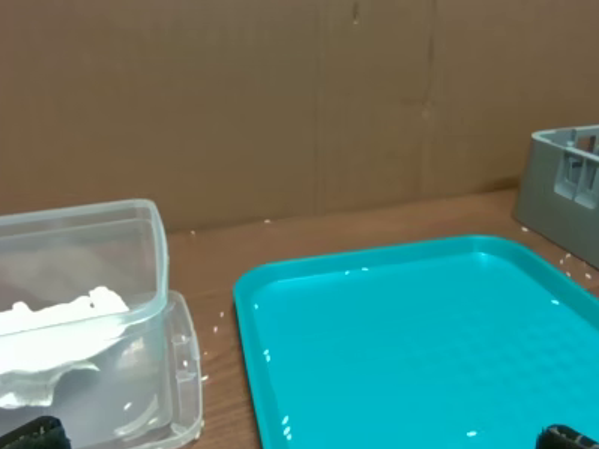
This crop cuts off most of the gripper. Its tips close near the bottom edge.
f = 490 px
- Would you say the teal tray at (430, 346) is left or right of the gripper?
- right
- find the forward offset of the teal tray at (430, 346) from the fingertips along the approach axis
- 255 mm
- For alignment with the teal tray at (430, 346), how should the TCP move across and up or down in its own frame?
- right 102 mm, then down 154 mm
